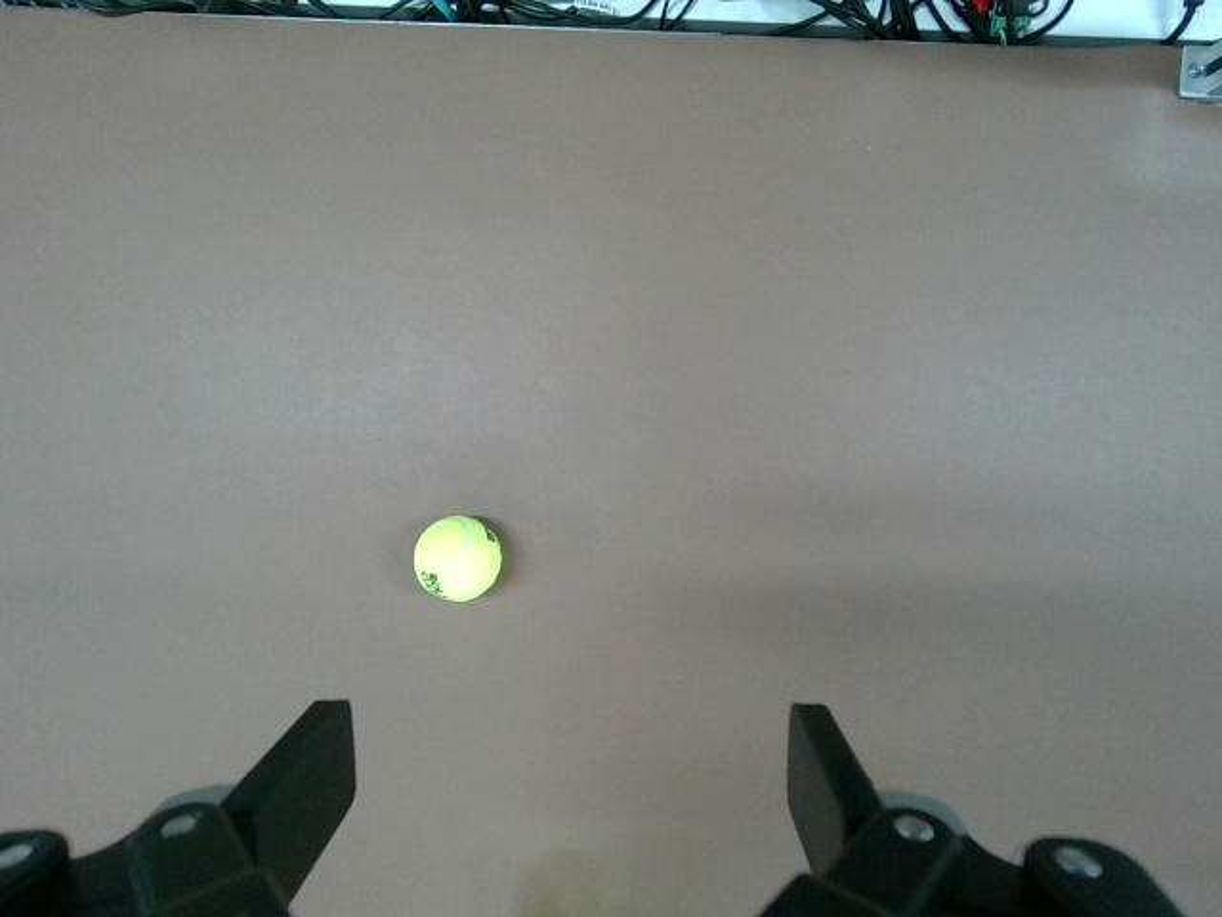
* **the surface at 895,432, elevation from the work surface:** 0 cm
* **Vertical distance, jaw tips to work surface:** 46 cm
